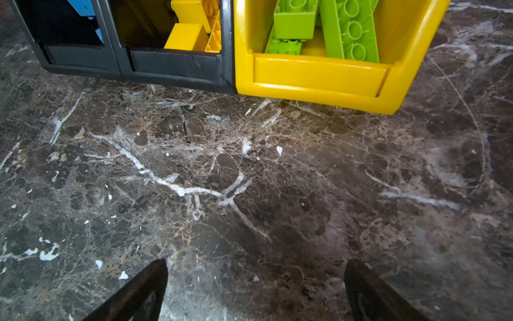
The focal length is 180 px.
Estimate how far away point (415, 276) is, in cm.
11.6
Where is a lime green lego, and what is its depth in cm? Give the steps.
Position in the image: (294, 12)
Edge pixels: (274, 20), (315, 20)
Size in the image = 315 - 274 = 41 px
Actual size ≈ 3.2 cm
Depth = focal length · actual size / size in the image = 180 · 3.2 / 41 = 14.0 cm
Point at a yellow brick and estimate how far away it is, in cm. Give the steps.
Position in the image: (187, 37)
Edge pixels: (169, 36), (207, 37)
Size in the image = √((207 - 169)² + (37 - 36)²) = 38 px
Actual size ≈ 3.7 cm
Depth = focal length · actual size / size in the image = 180 · 3.7 / 38 = 17.5 cm
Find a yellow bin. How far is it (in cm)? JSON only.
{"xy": [309, 77], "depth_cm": 13.1}
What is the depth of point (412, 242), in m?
0.12
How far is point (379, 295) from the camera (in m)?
0.07
